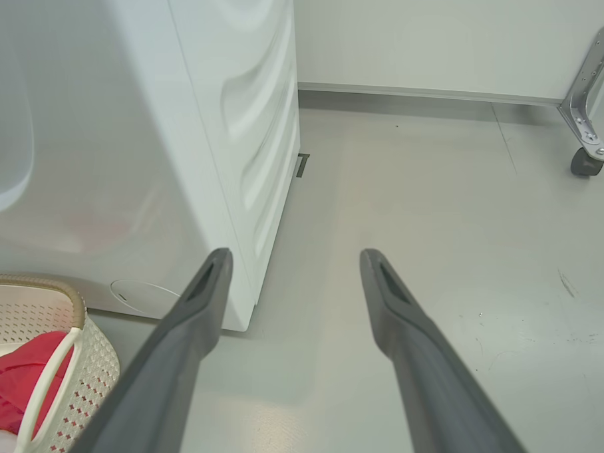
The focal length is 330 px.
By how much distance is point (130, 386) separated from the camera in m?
0.059

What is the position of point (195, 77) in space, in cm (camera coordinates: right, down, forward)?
(-8.2, -11.3, 25.1)

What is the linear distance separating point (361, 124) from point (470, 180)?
1.021 feet

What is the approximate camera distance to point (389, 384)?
0.420m

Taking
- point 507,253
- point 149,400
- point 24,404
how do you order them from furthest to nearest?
point 507,253 → point 24,404 → point 149,400

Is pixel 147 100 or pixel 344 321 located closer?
pixel 147 100

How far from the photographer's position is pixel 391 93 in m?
0.814

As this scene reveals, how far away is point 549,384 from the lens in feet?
1.356

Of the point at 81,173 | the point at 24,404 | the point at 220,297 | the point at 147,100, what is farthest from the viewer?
the point at 24,404

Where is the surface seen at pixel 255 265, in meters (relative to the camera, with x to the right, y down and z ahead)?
(-0.069, 0.055, 0.461)

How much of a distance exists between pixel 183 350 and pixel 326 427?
385mm

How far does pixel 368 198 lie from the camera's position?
2.226 ft

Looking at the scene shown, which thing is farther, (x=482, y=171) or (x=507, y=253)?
(x=482, y=171)

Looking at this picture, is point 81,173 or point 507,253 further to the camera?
point 507,253

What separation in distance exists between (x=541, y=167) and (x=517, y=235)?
0.227 m

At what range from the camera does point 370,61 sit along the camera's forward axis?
774 millimetres

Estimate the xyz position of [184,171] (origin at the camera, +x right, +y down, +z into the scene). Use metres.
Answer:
(-0.090, -0.042, 0.246)

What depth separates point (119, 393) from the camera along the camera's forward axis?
0.194ft

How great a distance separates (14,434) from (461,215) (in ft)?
2.429

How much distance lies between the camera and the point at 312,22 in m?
0.738

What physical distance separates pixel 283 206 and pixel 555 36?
2.076ft

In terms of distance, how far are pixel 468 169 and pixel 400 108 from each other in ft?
0.961

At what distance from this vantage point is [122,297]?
0.409 m
